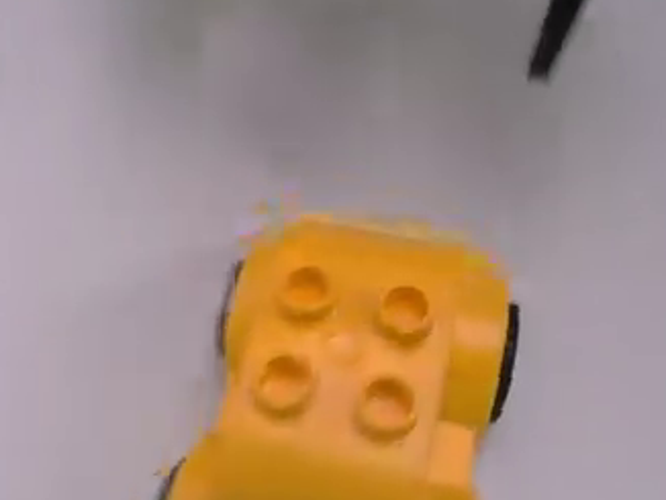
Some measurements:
From the viewpoint of this photo, the surface at (336, 166) is 219 millimeters away.
Between the surface at (597, 233) and the surface at (403, 382), the object deeper in the scene is the surface at (597, 233).
From the surface at (448, 213) to the taxi at (334, 462) it is 99 millimeters.
